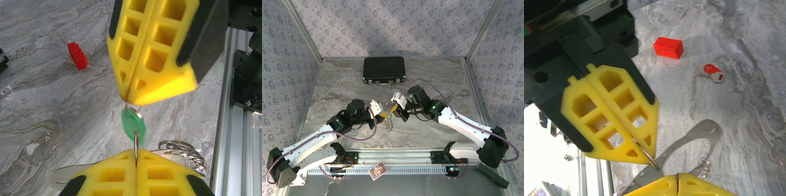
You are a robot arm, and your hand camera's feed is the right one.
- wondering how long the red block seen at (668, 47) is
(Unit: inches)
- It's 2.7 inches long.
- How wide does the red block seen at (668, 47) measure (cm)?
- Just about 3.9 centimeters.
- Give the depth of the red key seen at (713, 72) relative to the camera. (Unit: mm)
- Roughly 372 millimeters from the viewpoint.
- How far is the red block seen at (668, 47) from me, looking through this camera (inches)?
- Roughly 15.6 inches from the viewpoint.
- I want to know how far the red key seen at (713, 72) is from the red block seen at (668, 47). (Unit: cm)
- My estimate is 11.1 centimeters.
